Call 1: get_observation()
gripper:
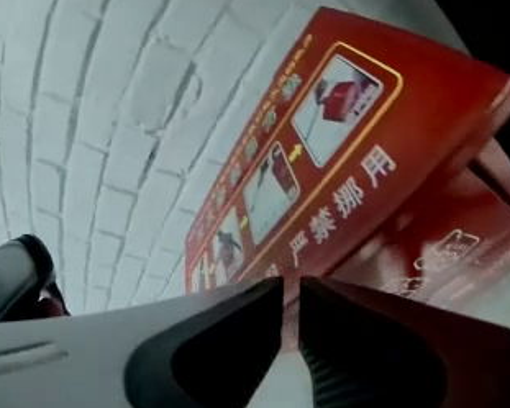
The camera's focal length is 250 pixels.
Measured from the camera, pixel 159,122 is 32.1 centimetres away.
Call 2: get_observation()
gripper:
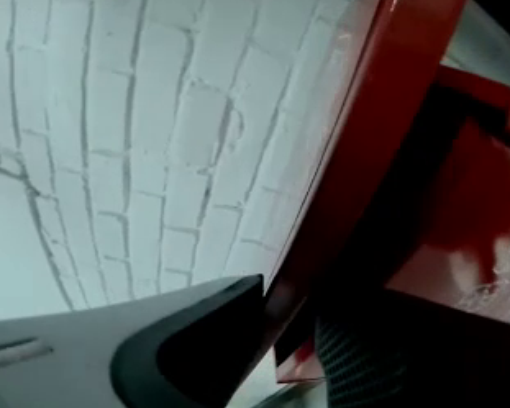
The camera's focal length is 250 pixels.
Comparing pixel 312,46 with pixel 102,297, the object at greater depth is pixel 102,297.
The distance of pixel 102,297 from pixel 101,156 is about 41.6 centimetres.
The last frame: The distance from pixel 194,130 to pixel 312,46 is 18.3 centimetres.
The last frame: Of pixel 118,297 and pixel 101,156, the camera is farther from pixel 118,297.
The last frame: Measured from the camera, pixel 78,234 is 44.0 centimetres away.
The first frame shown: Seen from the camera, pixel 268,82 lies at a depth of 29.4 centimetres.
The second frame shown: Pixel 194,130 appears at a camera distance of 31.6 centimetres.
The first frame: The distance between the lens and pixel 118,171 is 37.1 centimetres.
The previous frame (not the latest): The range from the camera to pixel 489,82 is 5.8 centimetres.
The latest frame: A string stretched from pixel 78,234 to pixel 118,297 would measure 21.3 centimetres.
